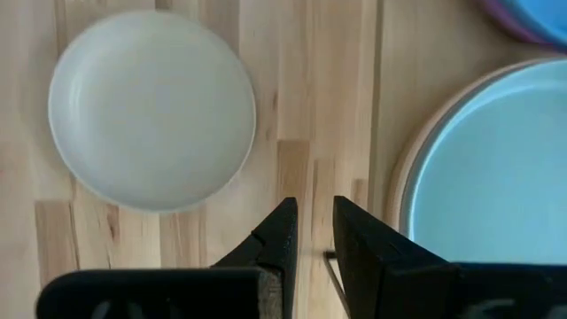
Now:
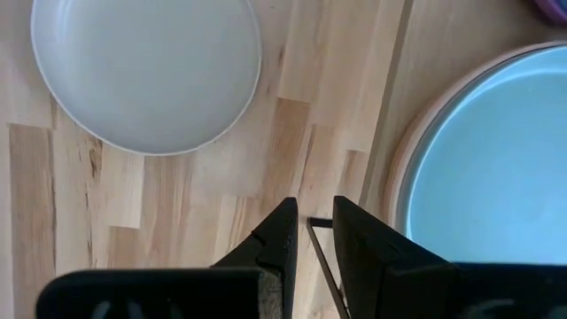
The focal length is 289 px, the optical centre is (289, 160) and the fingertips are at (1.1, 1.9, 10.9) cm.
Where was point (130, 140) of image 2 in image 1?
[141, 199]
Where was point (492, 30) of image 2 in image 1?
[464, 52]
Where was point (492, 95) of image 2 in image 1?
[479, 115]
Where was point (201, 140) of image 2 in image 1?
[209, 190]
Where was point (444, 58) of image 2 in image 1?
[422, 87]
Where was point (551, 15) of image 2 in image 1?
[517, 35]
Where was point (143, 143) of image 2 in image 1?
[154, 201]
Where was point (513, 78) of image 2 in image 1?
[497, 98]
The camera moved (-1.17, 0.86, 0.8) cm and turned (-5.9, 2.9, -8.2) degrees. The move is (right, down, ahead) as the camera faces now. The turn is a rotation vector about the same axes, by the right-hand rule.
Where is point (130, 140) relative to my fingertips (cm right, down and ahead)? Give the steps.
Match in image 1: (141, 199)
Lens distortion: small
Corrected for the turn = (141, 199) rotated by (5.9, -2.9, 8.2) degrees = (121, 147)
Disparity in x = 121 − 130 = -9 px, too small to triangulate
Depth ≈ 28.9 cm
Right of the camera ≈ -16.1 cm
Down from the camera ≈ -2.1 cm
From the fingertips = (right, down, depth) − fingertips = (-16.1, -2.1, 28.9) − (1.1, 1.9, 10.9) = (-17.2, -4.0, 18.0) cm
Would the fingertips close on that exact spot? no
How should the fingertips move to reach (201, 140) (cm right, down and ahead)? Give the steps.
Match in image 1: (209, 190)
Lens distortion: small
Corrected for the turn = (209, 190) rotated by (5.9, -2.9, 8.2) degrees = (192, 148)
Disparity in x = 192 − 201 = -9 px, too small to triangulate
Depth ≈ 29.2 cm
Right of the camera = (x − centre x) × depth ÷ focal length = (201 − 289) × 29.2 ÷ 289 = -8.9 cm
Down from the camera = (y − centre y) × depth ÷ focal length = (140 − 160) × 29.2 ÷ 289 = -2.0 cm
From the fingertips = (right, down, depth) − fingertips = (-8.9, -2.0, 29.2) − (1.1, 1.9, 10.9) = (-10.0, -3.9, 18.3) cm
Would the fingertips close on that exact spot? no
